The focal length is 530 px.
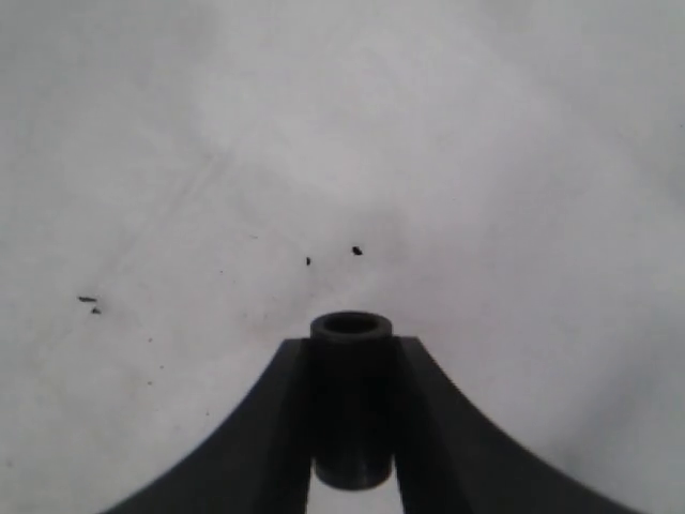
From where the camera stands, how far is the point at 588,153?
0.262 meters

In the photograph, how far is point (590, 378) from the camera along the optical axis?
241 mm

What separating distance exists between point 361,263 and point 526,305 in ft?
0.258

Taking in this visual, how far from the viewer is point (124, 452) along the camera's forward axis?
194 millimetres

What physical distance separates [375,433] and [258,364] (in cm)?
10.9

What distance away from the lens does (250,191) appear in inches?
8.77

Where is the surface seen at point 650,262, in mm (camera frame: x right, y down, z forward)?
(149, 14, 259)

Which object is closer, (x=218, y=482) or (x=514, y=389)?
(x=218, y=482)

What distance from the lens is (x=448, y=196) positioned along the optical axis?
242 mm

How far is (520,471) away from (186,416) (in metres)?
0.160

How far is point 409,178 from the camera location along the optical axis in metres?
0.239

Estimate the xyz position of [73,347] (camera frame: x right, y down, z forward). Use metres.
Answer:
(-0.100, 0.042, 0.197)

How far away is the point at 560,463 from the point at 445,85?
177 mm

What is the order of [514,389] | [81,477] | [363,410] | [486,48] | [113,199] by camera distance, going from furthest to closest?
[486,48], [514,389], [113,199], [81,477], [363,410]

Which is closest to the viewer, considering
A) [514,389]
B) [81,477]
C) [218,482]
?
[218,482]

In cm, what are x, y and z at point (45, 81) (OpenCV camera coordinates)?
(-11.9, -6.1, 21.3)

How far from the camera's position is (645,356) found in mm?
249

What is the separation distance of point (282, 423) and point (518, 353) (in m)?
0.178

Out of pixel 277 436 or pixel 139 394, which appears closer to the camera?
pixel 277 436

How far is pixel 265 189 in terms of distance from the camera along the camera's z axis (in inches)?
8.83

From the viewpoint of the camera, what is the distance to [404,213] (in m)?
0.236

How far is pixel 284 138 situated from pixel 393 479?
14.8 centimetres

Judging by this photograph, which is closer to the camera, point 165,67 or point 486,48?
point 165,67
